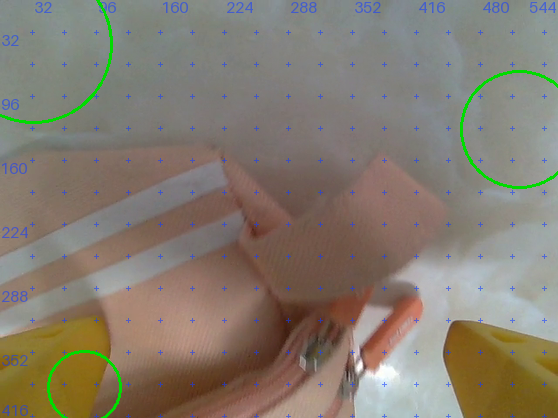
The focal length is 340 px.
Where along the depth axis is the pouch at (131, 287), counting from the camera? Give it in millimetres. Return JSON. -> {"result_mm": 96}
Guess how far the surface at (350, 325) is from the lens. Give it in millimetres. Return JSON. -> {"result_mm": 86}
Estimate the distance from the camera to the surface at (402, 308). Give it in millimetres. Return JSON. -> {"result_mm": 112}
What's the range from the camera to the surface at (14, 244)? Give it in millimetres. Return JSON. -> {"result_mm": 99}
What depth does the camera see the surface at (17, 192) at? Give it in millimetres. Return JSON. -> {"result_mm": 99}
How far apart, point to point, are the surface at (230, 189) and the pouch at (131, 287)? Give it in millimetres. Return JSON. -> {"result_mm": 39}
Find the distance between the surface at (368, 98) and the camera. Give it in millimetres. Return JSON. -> {"result_mm": 98}
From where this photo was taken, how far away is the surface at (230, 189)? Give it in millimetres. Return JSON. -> {"result_mm": 97}
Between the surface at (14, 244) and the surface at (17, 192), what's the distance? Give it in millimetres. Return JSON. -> {"result_mm": 15}
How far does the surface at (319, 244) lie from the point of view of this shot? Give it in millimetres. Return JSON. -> {"result_mm": 86}
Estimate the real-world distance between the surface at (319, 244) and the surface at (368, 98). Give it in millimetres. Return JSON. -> {"result_mm": 45}
